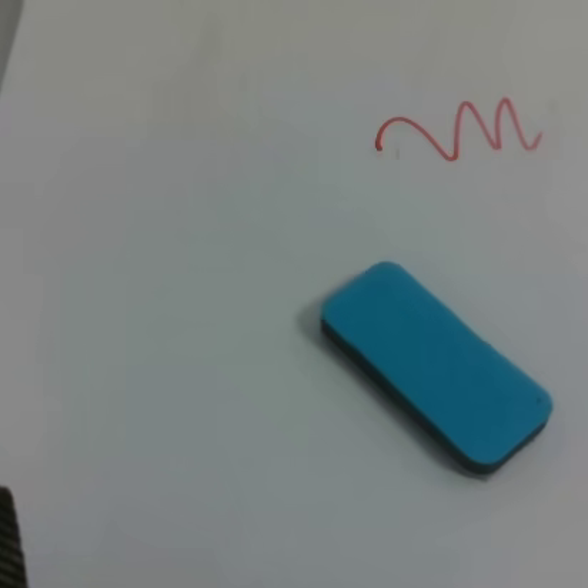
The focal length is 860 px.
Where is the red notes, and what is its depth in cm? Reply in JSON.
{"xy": [457, 132], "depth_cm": 47.5}
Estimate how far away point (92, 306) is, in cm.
40.8
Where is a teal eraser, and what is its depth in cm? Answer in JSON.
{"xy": [437, 366], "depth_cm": 38.1}
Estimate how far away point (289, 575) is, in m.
0.336
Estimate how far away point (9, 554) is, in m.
0.121
